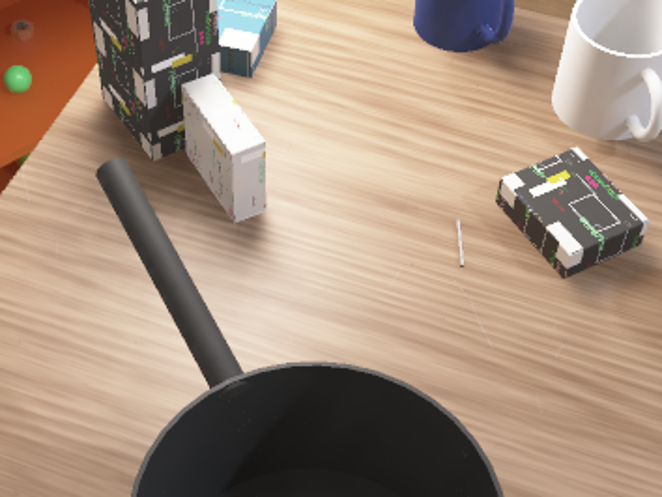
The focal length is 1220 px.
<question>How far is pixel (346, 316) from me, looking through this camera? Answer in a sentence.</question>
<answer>I'd estimate 34.1 inches.</answer>
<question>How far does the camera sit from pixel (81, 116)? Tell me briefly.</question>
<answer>Roughly 38.9 inches from the viewpoint.</answer>
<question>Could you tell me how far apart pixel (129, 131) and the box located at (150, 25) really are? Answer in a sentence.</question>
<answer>It comes to 5.4 inches.</answer>
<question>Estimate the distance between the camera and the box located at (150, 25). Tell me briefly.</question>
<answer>33.9 inches, roughly.</answer>
